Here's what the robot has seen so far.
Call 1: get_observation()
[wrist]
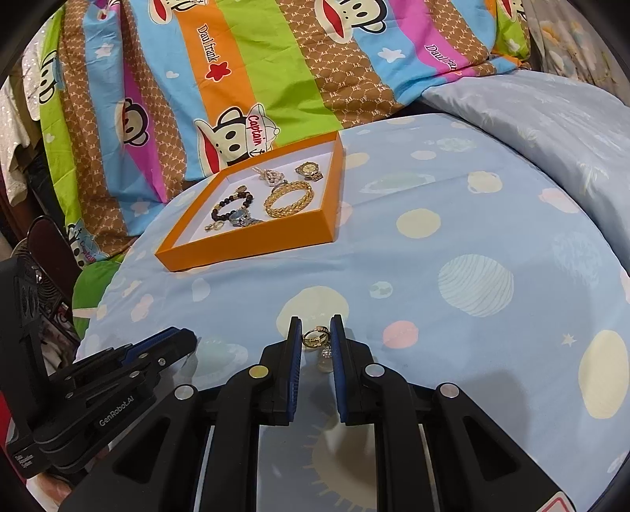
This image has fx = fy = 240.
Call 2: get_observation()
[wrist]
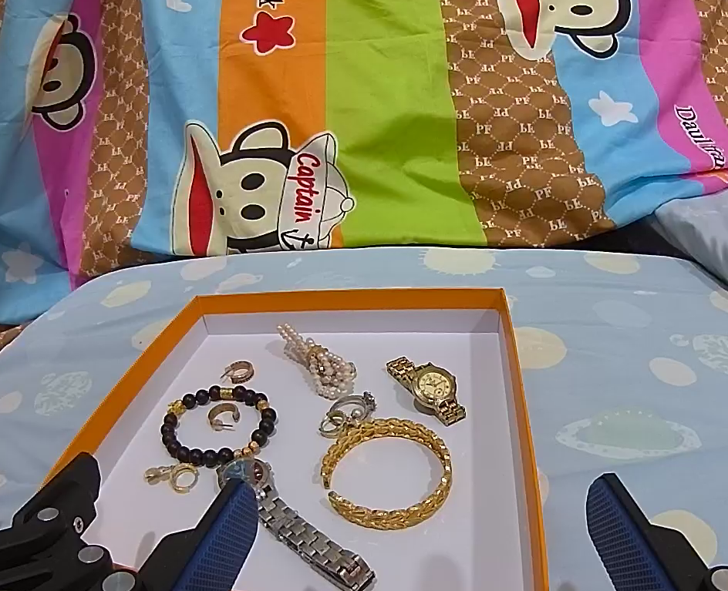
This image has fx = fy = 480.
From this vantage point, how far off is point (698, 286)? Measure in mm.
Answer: 334 mm from the camera.
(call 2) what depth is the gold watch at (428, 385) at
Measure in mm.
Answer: Roughly 234 mm.
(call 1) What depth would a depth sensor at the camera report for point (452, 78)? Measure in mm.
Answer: Roughly 358 mm from the viewpoint.
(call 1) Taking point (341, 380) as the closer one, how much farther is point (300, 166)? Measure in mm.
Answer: Roughly 238 mm farther from the camera.
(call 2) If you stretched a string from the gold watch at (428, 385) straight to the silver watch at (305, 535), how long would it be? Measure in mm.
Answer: They're about 100 mm apart.
